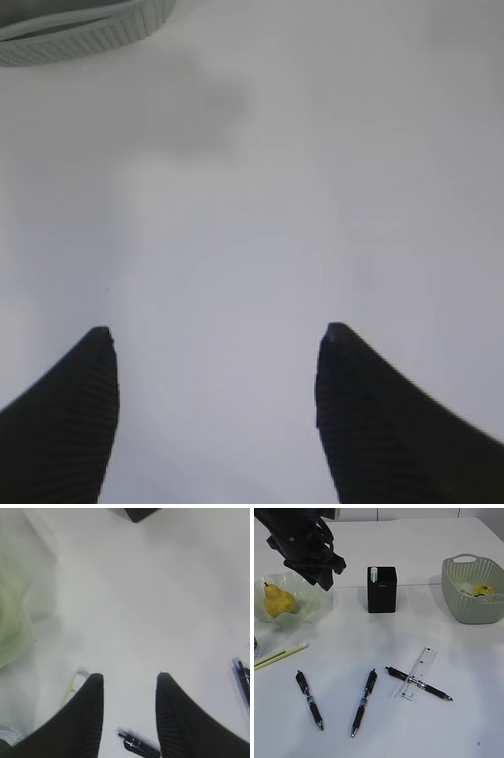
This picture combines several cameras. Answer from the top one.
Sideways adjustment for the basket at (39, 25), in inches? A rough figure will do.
left: 3 inches
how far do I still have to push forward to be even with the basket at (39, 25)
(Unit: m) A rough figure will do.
around 0.15 metres
